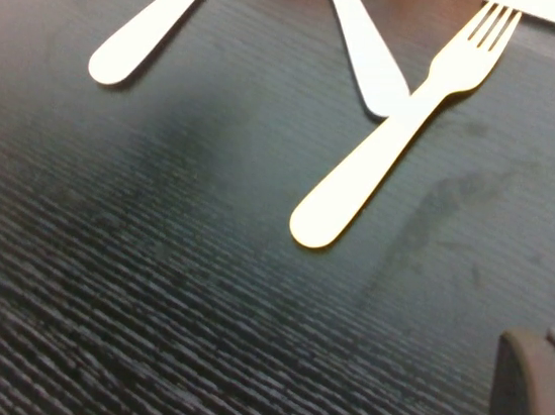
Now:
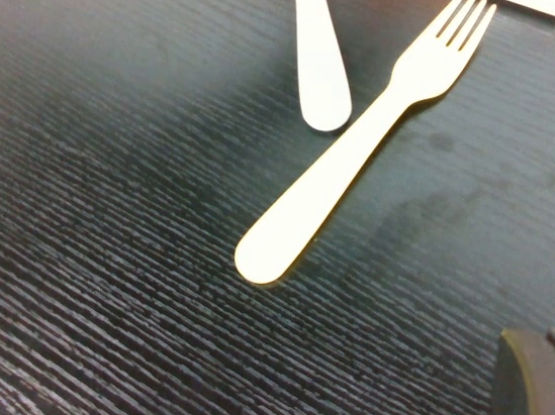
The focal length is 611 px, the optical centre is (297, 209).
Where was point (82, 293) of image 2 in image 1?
[143, 256]
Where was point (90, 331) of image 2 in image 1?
[151, 291]
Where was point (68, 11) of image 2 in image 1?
[128, 13]
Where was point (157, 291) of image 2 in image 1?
[214, 255]
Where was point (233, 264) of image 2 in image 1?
[287, 231]
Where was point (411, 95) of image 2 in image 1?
[448, 88]
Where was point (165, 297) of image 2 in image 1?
[222, 261]
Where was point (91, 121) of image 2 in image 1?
[151, 107]
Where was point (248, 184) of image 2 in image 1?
[298, 162]
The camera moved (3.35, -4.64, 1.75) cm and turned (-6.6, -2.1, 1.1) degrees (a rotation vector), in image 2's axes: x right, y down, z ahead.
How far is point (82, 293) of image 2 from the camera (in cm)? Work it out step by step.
Same point in image 1: (143, 256)
Lens distortion: small
With the camera's turn undone = (143, 256) rotated by (6.6, 2.1, -1.1) degrees = (167, 188)
Shift in y = 188 − 293 = -105 px
Pixels from centre = 188 − 209 = -21 px
Depth = (focal length × move down − pixels from centre × move ahead) / shift = (611 × (-4.64) − (-21) × 1.75) / (-105) = (-2835.04 − (-36.75)) / (-105) = -2798.29 / (-105) = 26.7 cm
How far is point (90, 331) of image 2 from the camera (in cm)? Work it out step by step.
Same point in image 1: (151, 291)
Lens distortion: small
With the camera's turn undone = (151, 291) rotated by (6.6, 2.1, -1.1) degrees = (177, 222)
Shift in y = 222 − 331 = -109 px
Pixels from centre = 222 − 209 = 13 px
Depth = (focal length × move down − pixels from centre × move ahead) / shift = (611 × (-4.64) − 13 × 1.75) / (-109) = (-2835.04 − 22.75) / (-109) = -2857.79 / (-109) = 26.2 cm
